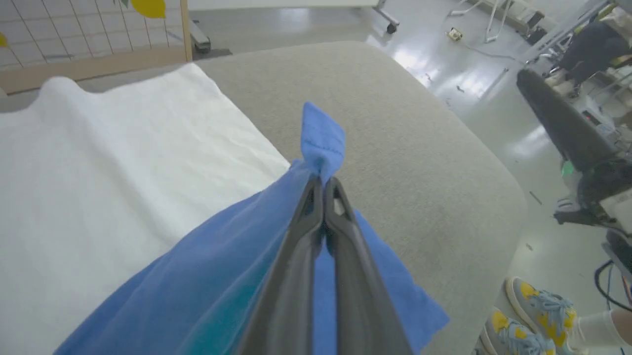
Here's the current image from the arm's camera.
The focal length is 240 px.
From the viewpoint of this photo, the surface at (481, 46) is 197.0 centimeters away.
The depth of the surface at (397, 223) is 25.8 centimeters.
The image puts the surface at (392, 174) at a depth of 29.4 centimeters.
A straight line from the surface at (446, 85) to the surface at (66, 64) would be 165.6 centimeters long.
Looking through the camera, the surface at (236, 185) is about 22.9 centimeters away.
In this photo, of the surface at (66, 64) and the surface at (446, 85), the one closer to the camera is the surface at (66, 64).
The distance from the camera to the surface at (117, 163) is 20.7 centimeters.
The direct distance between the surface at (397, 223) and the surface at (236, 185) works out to 17.0 centimeters.
